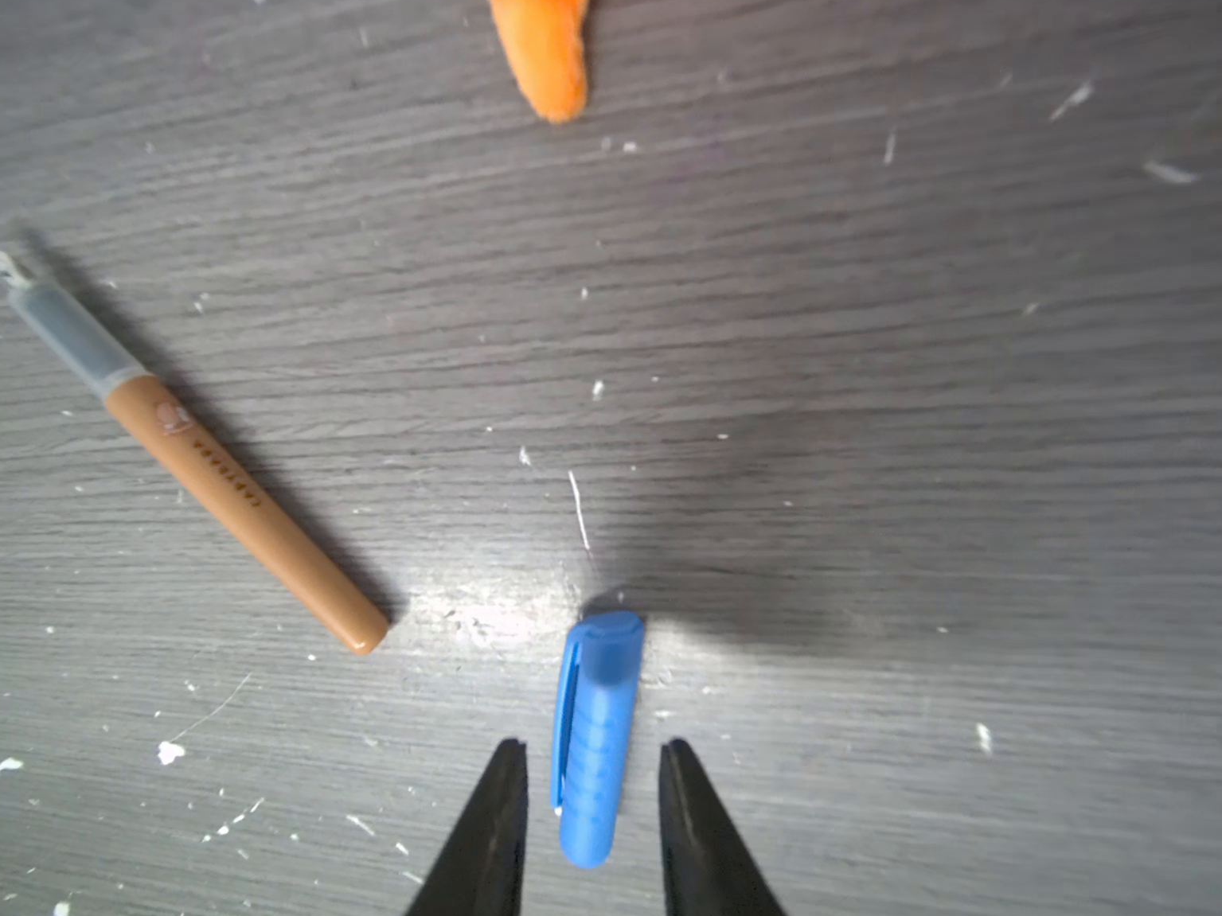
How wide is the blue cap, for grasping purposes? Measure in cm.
1.7 cm
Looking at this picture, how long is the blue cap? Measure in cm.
5.4 cm
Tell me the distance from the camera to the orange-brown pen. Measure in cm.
12.2 cm
